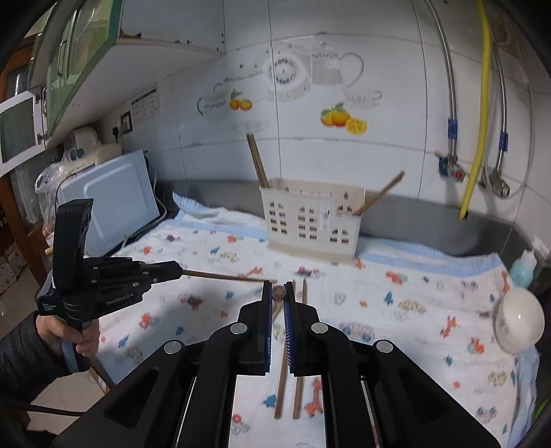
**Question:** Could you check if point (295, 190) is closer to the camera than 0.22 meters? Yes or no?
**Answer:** No

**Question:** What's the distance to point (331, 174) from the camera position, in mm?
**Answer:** 454 millimeters

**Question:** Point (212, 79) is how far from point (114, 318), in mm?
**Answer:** 597 millimeters

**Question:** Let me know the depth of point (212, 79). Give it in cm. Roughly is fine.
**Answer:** 43 centimeters

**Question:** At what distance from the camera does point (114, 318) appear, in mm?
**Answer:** 298 millimeters

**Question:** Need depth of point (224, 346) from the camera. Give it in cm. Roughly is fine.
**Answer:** 7 centimeters

